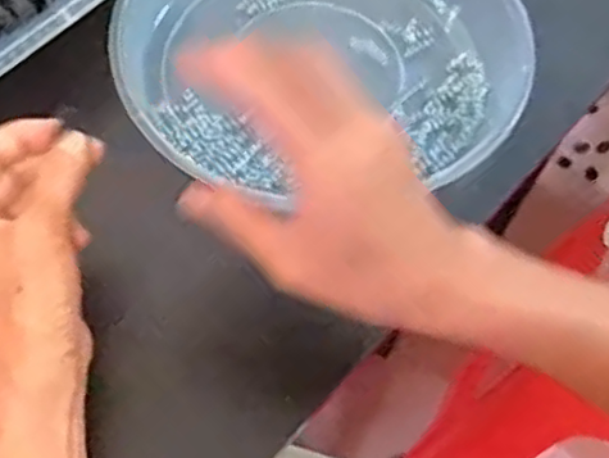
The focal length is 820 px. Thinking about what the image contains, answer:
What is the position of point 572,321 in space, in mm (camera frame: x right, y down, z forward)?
(112, 39, 363)

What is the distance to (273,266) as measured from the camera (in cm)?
33.9

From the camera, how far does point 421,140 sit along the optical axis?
0.48 m

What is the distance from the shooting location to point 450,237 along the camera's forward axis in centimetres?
35.9

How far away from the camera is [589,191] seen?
1.48 metres

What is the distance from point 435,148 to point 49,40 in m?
0.22

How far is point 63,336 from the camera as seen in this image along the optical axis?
0.34 metres

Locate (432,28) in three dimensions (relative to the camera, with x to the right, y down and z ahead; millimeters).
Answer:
(80, -127, 534)

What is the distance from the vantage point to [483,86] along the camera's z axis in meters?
0.51

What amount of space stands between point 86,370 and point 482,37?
1.058 ft

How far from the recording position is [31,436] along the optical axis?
1.026 feet

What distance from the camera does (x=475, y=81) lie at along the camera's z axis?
20.00 inches

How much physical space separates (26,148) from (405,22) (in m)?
0.27

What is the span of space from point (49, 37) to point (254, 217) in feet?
0.57

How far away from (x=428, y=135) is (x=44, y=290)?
249mm

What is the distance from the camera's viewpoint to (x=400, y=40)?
524 mm

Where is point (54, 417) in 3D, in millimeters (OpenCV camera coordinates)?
(-102, 77, 324)
